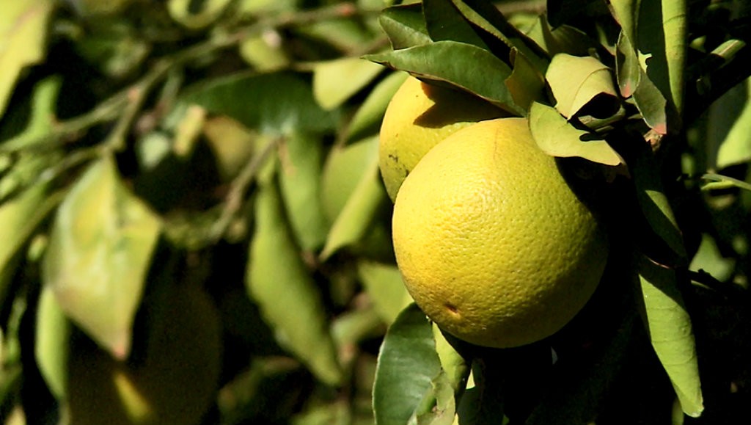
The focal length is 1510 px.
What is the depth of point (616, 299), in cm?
60.5
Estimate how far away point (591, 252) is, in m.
0.550
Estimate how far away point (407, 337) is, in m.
0.628
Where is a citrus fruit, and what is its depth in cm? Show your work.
Location: (496, 238)
Edges: (447, 139), (543, 337)
Span in the image = √((543 - 447)² + (337 - 139)²) = 220 px
Actual span ≈ 8.0 cm
Depth = focal length × actual span / span in the image = 1510 × 8.0 / 220 = 54.9 cm
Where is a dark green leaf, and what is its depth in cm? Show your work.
Location: (670, 332)
Edges: (645, 257), (696, 415)
Span in the image = √((696 - 645)² + (415 - 257)²) = 166 px
Actual span ≈ 6.0 cm
Depth = focal length × actual span / span in the image = 1510 × 6.0 / 166 = 54.6 cm
